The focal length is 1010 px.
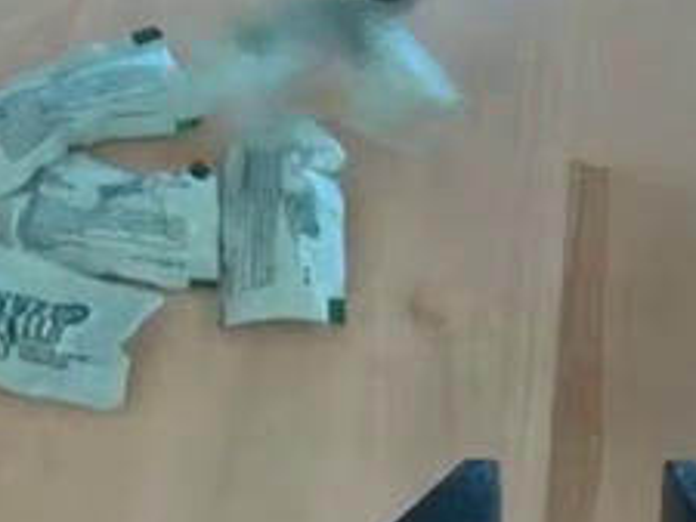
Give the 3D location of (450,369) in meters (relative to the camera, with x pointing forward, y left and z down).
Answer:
(0.230, -0.024, 0.025)

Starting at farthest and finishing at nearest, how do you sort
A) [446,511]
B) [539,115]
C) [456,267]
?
[539,115] > [456,267] > [446,511]

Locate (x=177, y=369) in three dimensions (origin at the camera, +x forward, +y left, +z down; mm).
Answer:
(230, 36, 24)

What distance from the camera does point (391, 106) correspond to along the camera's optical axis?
0.861ft

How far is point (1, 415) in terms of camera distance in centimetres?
22.5

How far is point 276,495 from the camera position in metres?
0.22

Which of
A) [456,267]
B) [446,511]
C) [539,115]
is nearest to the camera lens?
[446,511]

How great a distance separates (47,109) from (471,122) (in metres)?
0.10

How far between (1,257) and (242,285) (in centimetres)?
5.2

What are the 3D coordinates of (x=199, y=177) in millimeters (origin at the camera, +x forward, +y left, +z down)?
(242, 33, -19)

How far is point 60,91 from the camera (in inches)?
9.84

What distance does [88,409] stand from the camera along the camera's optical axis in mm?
225

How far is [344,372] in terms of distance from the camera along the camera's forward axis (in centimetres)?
23.0

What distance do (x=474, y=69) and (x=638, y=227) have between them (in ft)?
0.20

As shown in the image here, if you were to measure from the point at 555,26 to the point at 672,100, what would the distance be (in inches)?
1.50

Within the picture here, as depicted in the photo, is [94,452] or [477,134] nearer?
[94,452]

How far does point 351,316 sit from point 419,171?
0.141 ft

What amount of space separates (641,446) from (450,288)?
0.191 ft

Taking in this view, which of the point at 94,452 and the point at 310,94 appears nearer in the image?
the point at 94,452

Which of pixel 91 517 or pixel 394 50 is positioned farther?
pixel 394 50

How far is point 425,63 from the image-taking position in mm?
269

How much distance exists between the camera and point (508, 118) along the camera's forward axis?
26.1 cm

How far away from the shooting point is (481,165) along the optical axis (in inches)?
10.03
